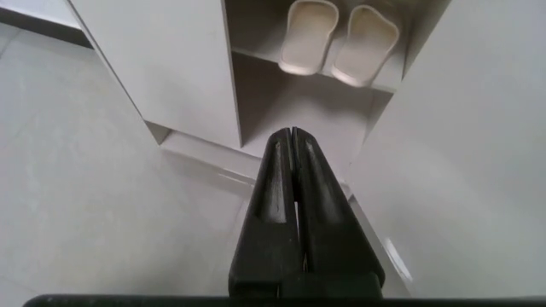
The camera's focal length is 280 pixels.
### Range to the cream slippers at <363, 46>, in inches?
approximately 20.2 inches

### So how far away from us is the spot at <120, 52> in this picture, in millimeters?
approximately 531 millimeters

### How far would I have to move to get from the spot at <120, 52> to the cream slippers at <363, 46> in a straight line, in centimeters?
approximately 45.8 centimeters

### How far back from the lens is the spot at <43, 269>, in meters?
approximately 0.716 meters

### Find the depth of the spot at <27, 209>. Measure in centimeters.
approximately 79.1 centimeters

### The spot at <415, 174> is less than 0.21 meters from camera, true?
no

